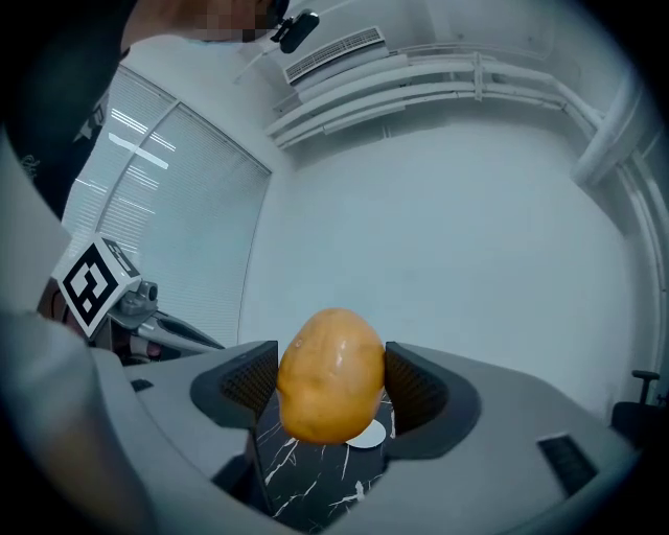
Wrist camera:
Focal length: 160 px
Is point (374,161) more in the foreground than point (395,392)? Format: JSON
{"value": false}
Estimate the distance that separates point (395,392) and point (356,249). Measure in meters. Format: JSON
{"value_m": 1.083}
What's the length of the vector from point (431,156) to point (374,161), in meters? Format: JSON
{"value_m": 0.498}
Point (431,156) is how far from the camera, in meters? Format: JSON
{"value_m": 1.030}
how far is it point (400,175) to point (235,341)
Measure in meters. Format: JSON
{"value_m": 1.895}
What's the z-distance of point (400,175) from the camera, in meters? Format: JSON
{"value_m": 1.117}
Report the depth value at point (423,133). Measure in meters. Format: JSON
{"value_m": 1.107}
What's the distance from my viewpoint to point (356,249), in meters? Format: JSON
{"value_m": 1.127}
